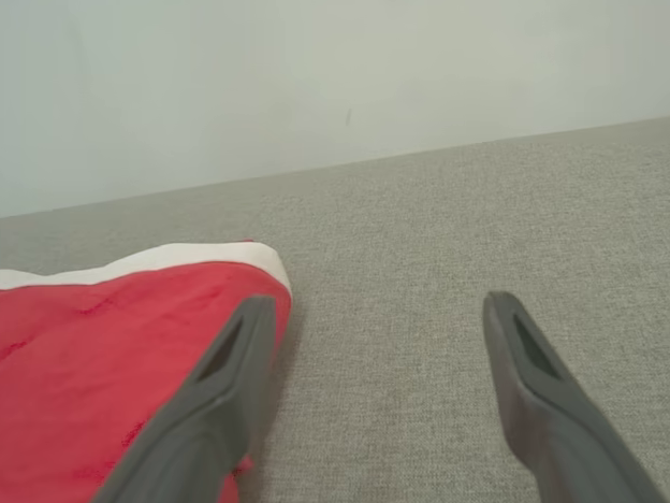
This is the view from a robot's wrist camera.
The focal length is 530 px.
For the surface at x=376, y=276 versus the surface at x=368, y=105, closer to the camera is the surface at x=376, y=276.
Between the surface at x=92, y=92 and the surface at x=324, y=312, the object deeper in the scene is the surface at x=92, y=92.
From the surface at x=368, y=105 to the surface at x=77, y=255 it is 0.339 m.
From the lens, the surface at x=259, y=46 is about 0.590 m away.
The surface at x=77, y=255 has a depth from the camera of 0.399 m.
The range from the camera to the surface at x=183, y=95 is 0.629 m.
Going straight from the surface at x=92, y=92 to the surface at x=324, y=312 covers 0.517 m.
